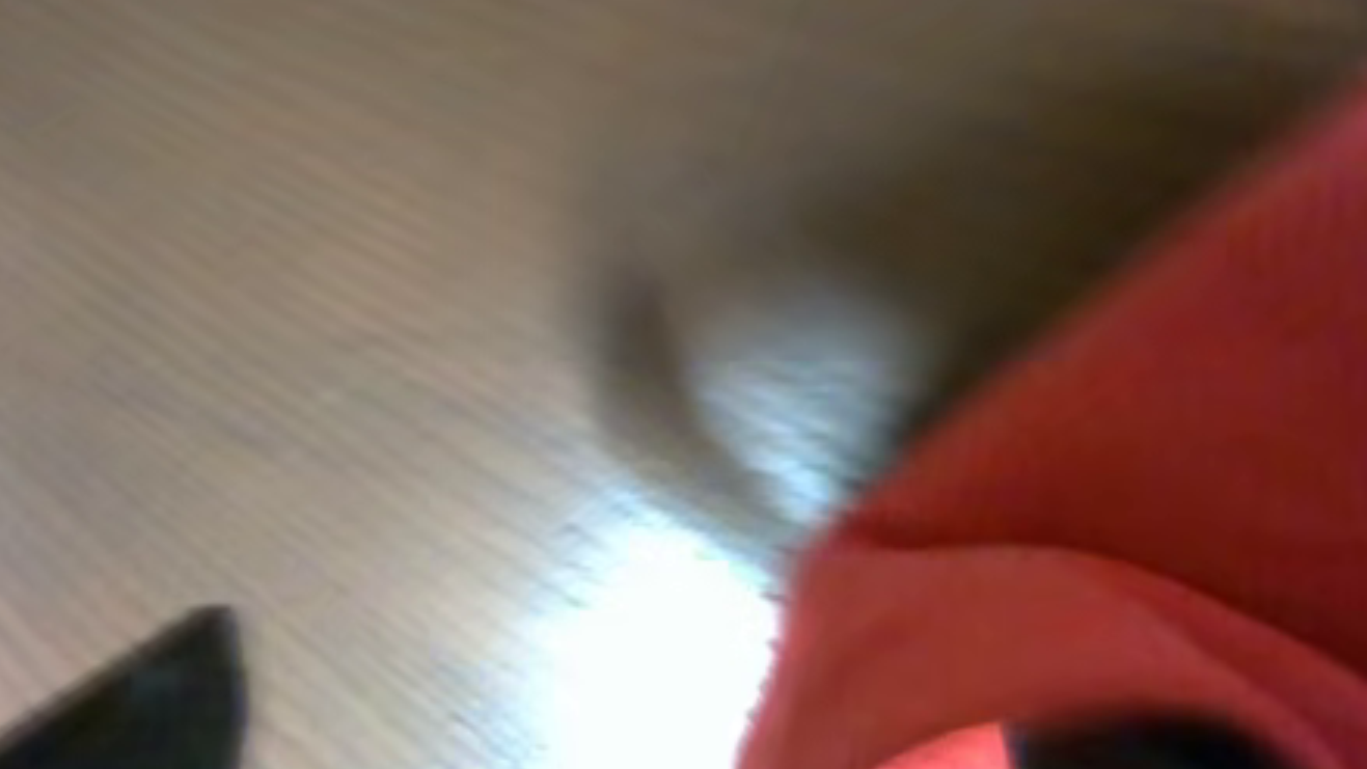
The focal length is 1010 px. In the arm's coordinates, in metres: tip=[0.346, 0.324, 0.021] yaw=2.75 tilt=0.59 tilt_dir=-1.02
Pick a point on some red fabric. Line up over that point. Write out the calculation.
Red fabric: at (1262, 521)
Where the gripper would land: (744, 586)
Gap right in the picture: about 0.053 m
Gap up in the picture: about 0.016 m
Picture right, in the arm's axes = (cos(yaw), sin(yaw)) = (cos(2.75), sin(2.75)) = (-0.924, 0.382)
Picture up, in the arm's axes = (-sin(yaw), cos(yaw)) = (-0.382, -0.924)
Move = gap right * picture right + gap up * picture up = 0.053 * (-0.924, 0.382) + 0.016 * (-0.382, -0.924) = (-0.055, 0.005) m
Goal = tip + move = (0.346, 0.324) + (-0.055, 0.005) = (0.291, 0.329) m
Length of the move = sqrt((-0.055)^2 + 0.005^2) = 0.055 m
Already lined up (within 0.02 m)? 0.055 >= 0.02, so no
